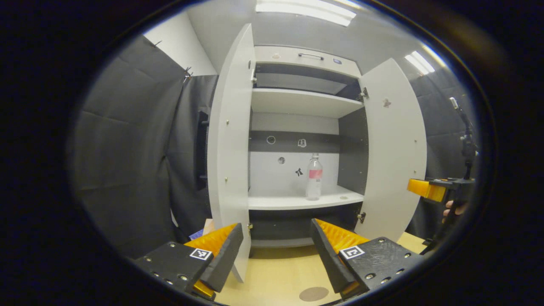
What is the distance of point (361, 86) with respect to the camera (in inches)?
19.08

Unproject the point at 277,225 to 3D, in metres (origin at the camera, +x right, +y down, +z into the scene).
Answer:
(0.031, 0.428, 0.636)

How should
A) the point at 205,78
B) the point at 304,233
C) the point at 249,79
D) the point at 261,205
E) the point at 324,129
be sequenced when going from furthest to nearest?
the point at 205,78
the point at 324,129
the point at 304,233
the point at 261,205
the point at 249,79

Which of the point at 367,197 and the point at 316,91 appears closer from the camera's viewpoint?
the point at 367,197

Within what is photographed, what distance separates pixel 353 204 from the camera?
1.828ft

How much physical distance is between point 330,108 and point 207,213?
1153 mm

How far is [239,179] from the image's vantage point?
322mm

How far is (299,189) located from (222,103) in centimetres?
69.6

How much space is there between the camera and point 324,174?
76.1 centimetres

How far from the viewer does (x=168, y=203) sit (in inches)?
27.39

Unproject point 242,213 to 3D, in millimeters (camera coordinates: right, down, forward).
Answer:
(-84, 186, 346)

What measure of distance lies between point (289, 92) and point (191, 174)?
35.17 inches

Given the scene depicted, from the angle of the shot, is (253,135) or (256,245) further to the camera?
(253,135)

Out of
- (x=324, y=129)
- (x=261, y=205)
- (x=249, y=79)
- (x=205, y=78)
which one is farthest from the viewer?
(x=205, y=78)

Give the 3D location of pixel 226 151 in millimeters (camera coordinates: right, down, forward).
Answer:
(-76, -7, 217)

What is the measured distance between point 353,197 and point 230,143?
1.914ft

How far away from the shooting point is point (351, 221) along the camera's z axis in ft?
1.760

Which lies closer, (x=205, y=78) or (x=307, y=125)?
(x=307, y=125)

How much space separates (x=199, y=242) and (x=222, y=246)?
0.076 feet

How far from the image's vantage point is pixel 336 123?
2.464 ft

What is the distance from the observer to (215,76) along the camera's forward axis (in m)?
1.047

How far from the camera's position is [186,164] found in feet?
2.851

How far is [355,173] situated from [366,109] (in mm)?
361
